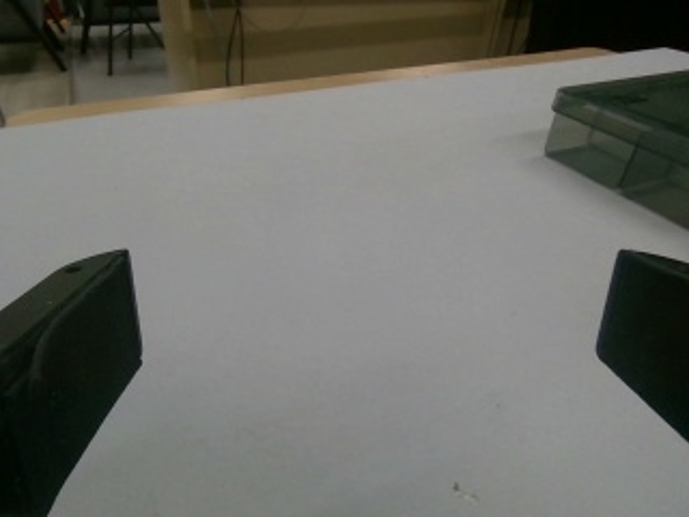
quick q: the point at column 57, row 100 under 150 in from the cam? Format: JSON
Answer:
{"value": true}
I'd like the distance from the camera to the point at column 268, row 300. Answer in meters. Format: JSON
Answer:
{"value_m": 0.207}
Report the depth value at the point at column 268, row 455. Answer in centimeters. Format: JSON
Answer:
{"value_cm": 14.8}
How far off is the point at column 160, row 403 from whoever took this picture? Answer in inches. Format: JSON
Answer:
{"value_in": 6.3}
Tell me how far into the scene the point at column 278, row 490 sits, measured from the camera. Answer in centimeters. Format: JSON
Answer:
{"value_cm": 13.9}
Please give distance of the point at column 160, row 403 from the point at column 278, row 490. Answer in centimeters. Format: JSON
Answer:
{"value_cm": 5.3}
